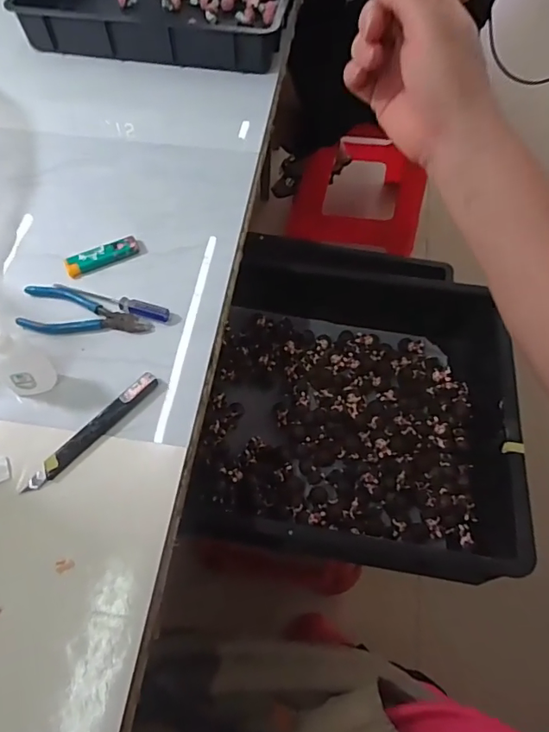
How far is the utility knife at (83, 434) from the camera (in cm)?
42.5
